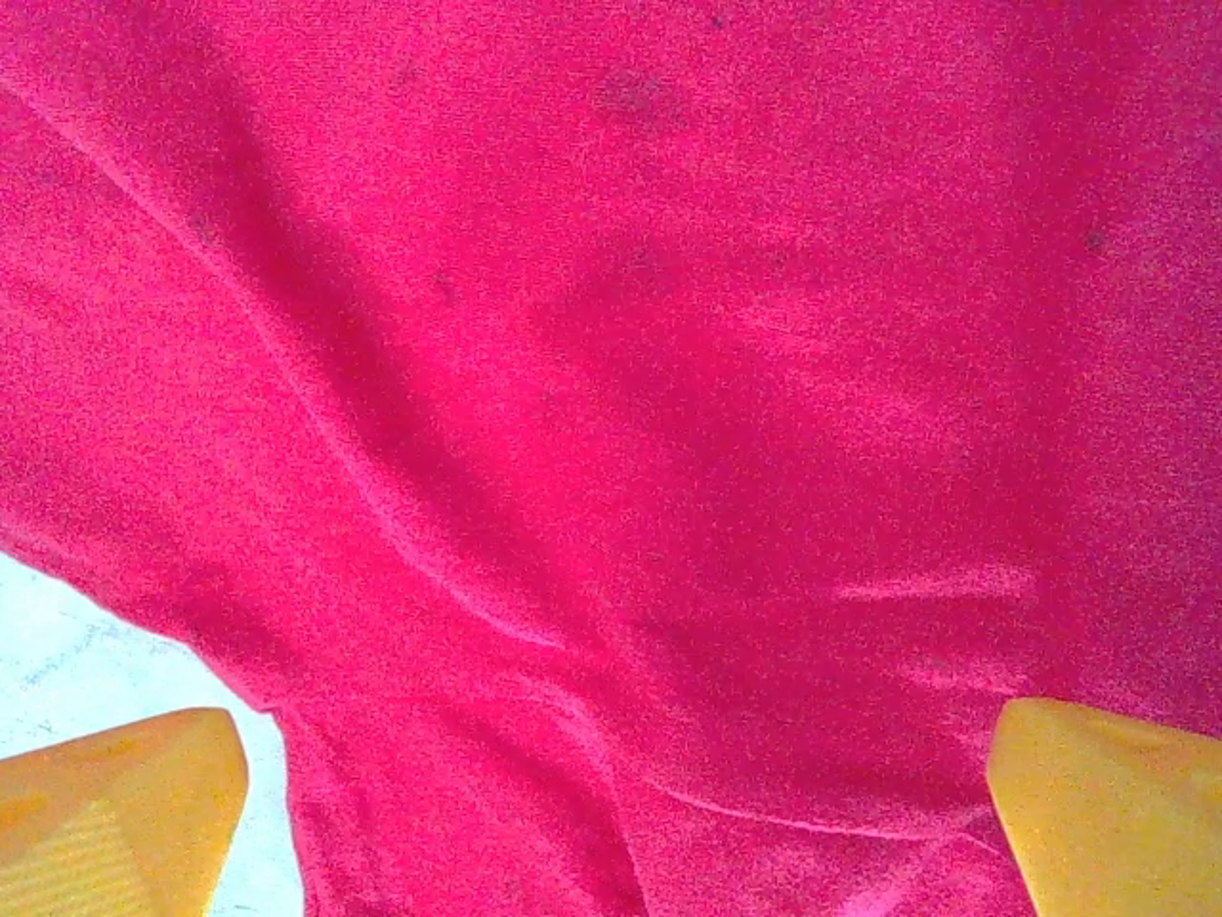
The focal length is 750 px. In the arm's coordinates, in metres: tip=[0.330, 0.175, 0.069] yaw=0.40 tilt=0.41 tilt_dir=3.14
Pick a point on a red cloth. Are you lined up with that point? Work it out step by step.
Red cloth: at (631, 409)
Where the gripper would land: (719, 570)
Gap right in the image ≈ -0.019 m
Gap up in the image ≈ 0.027 m
Image right, in the arm's axes = (cos(yaw), sin(yaw)) = (cos(0.40), sin(0.40)) = (0.921, 0.389)
Image up, in the arm's axes = (-sin(yaw), cos(yaw)) = (-0.389, 0.921)
Move = gap right * image right + gap up * image up = -0.019 * (0.921, 0.389) + 0.027 * (-0.389, 0.921) = (-0.028, 0.017) m
Target = tip + move = (0.330, 0.175) + (-0.028, 0.017) = (0.302, 0.192) m
Distance to move = sqrt((-0.028)^2 + 0.017^2) = 0.033 m
Lined up (within 0.02 m)? 0.033 >= 0.02, so no
